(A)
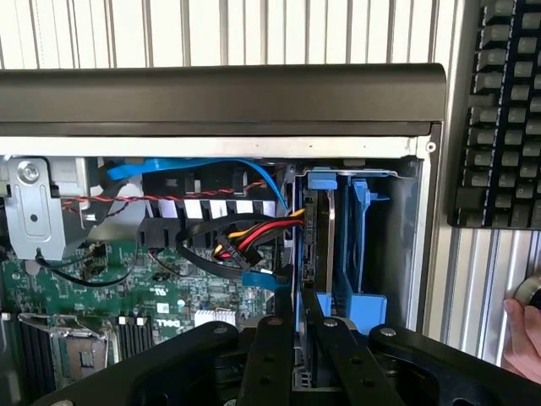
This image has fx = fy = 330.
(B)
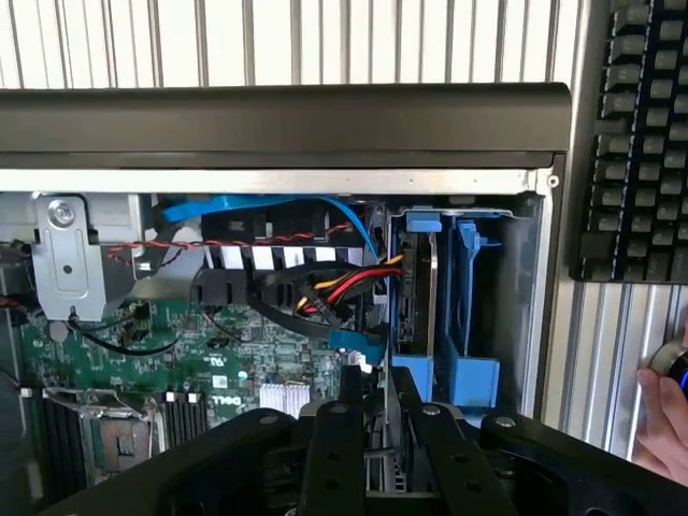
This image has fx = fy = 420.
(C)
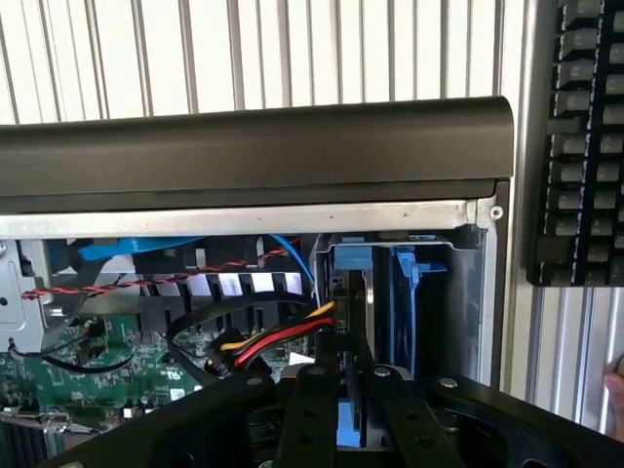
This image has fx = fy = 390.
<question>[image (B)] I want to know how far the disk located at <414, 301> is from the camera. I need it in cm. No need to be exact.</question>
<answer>Approx. 22 centimeters</answer>
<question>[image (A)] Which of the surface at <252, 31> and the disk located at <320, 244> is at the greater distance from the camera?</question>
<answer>The surface at <252, 31></answer>
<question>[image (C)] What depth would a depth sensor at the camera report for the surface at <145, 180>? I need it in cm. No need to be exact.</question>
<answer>Approx. 15 centimeters</answer>
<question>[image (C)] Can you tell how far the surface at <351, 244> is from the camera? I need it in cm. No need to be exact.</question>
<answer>Approx. 17 centimeters</answer>
